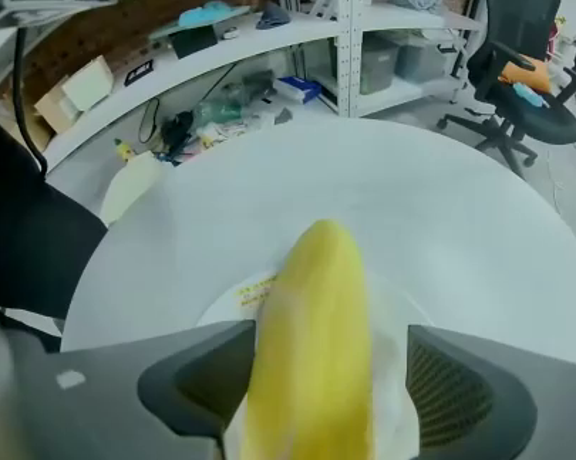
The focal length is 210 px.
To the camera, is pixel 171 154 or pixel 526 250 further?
pixel 171 154

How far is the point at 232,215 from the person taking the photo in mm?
166

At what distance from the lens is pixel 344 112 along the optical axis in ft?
2.87

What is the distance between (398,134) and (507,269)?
14.5 cm

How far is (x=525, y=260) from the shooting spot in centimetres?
9.9

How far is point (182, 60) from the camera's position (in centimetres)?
53.9

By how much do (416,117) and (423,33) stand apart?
0.48 m

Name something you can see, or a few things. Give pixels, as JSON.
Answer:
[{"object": "small white round plate", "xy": [394, 429]}, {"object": "smooth yellow tapered corn cob", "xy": [313, 401]}]

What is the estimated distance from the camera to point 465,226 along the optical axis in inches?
4.95

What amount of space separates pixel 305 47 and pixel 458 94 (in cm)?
116.0

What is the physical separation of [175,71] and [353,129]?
645 mm

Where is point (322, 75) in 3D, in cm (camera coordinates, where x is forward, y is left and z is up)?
(108.3, -17.0, 91.1)

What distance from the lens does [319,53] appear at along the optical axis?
1063 mm

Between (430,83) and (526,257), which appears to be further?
(430,83)

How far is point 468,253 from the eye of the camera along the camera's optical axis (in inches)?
4.71

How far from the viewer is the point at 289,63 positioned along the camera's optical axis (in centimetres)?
106.0

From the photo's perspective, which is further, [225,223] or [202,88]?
[202,88]

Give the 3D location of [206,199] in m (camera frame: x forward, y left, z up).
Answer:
(0.175, 0.067, 0.024)
